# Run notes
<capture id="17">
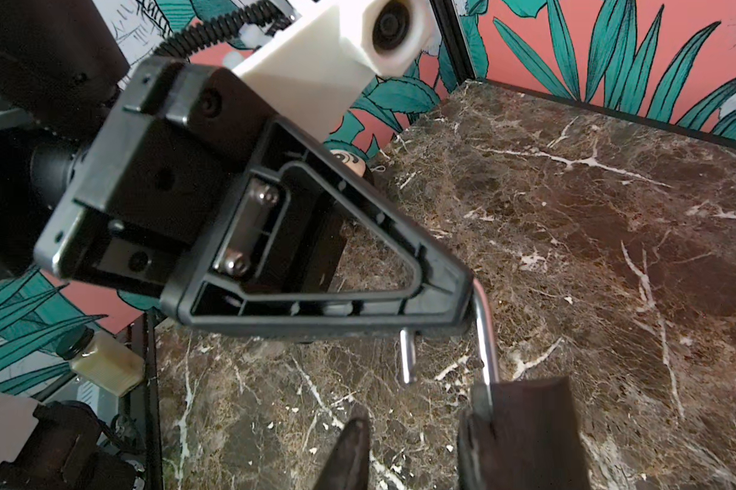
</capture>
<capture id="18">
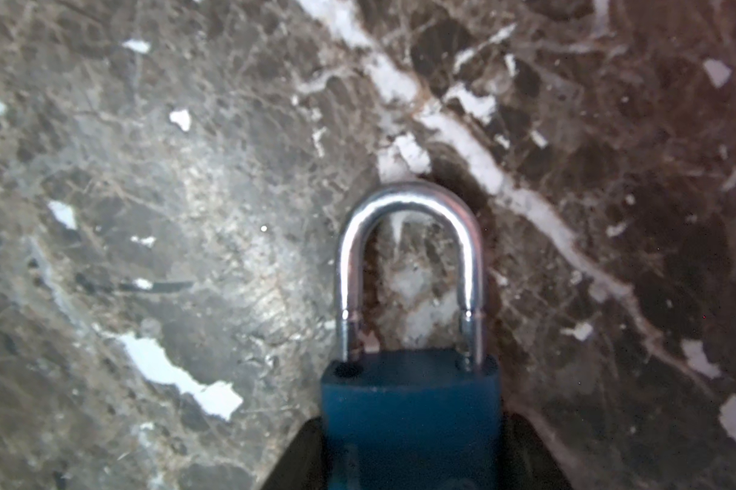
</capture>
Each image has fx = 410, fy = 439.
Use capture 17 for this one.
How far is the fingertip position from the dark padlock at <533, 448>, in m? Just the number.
0.029
